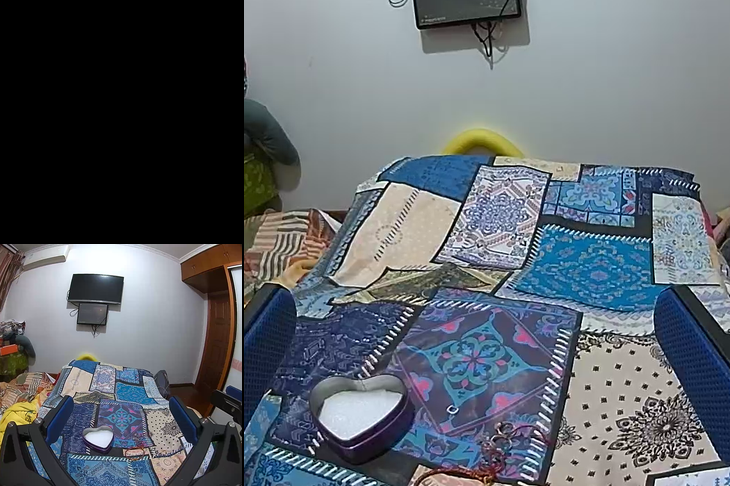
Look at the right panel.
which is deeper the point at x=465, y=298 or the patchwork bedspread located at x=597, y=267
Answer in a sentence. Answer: Of the point at x=465, y=298 and the patchwork bedspread located at x=597, y=267, the more distant from the viewpoint is the patchwork bedspread located at x=597, y=267.
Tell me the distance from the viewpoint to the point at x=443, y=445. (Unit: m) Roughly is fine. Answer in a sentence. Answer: From the lens, the point at x=443, y=445 is about 0.39 metres away.
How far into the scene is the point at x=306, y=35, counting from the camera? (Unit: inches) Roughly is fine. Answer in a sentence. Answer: Along the camera's viewing axis, the point at x=306, y=35 is 62 inches out.
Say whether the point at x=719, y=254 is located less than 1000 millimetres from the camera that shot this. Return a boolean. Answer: True
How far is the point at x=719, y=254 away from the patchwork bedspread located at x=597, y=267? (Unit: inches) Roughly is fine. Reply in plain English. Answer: Straight-line distance, the point at x=719, y=254 to the patchwork bedspread located at x=597, y=267: 11 inches.
